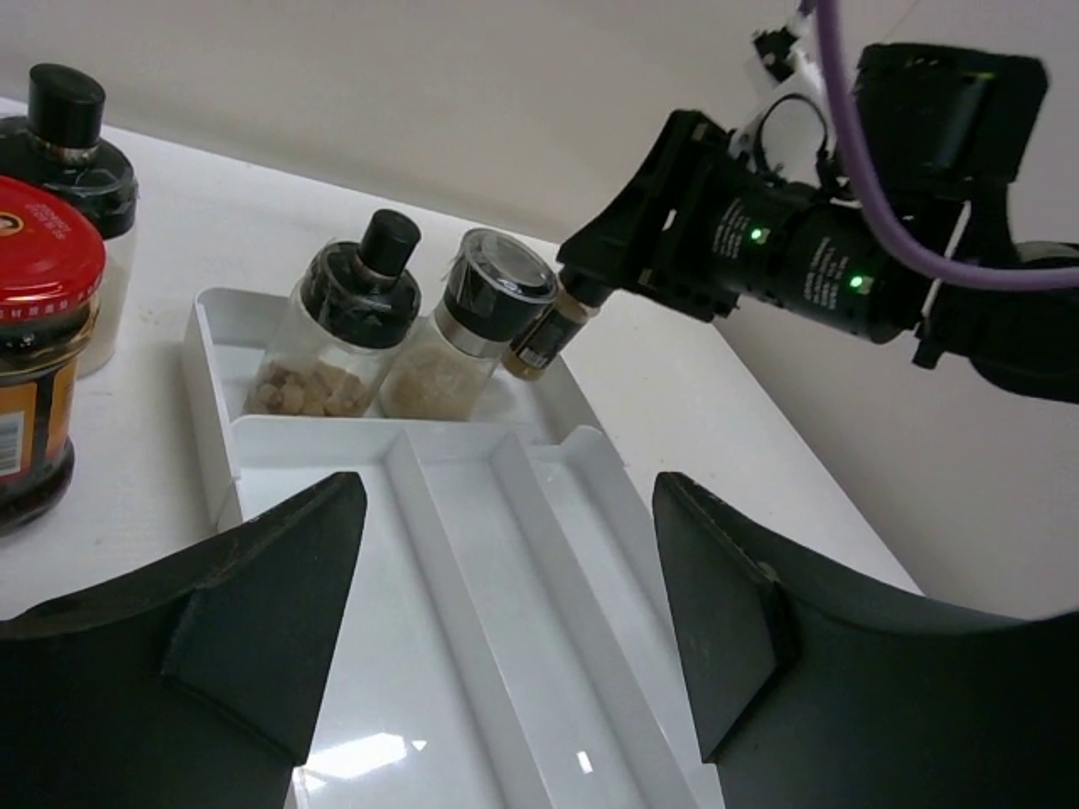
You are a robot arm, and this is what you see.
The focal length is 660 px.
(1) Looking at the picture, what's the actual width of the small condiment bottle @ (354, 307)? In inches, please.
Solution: Best guess: 2.3 inches.
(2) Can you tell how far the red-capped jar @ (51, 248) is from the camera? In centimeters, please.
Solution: 20.9 centimeters from the camera.
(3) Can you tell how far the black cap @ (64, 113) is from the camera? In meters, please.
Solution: Depth: 0.256 meters.
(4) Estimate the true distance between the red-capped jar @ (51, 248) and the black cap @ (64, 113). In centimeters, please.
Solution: Just about 8.5 centimeters.
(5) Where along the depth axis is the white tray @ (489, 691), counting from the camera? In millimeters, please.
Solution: Its depth is about 314 millimeters.
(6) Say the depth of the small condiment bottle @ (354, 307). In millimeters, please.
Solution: It's about 315 millimeters away.
